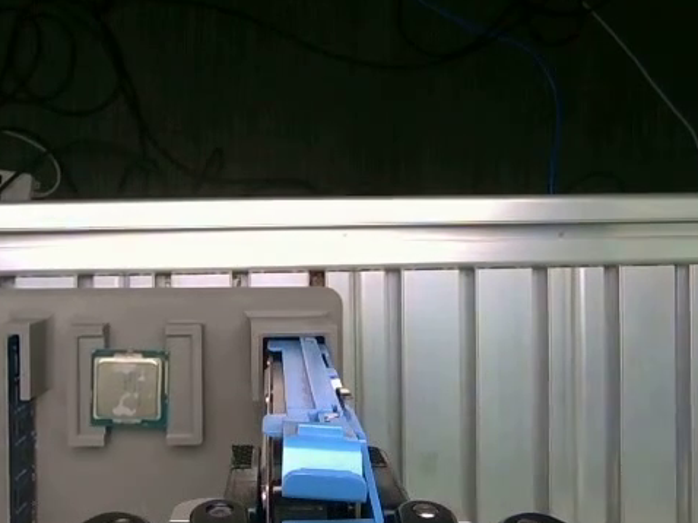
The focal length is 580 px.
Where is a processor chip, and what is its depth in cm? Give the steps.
Location: (127, 380)
Opposite edges: (92, 388), (165, 388)
Size in the image = 165 − 92 = 73 px
Actual size ≈ 3.5 cm
Depth = focal length × actual size / size in the image = 580 × 3.5 / 73 = 27.8 cm
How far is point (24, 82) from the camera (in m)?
1.115
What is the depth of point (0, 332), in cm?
26.3
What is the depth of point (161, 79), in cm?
111.9
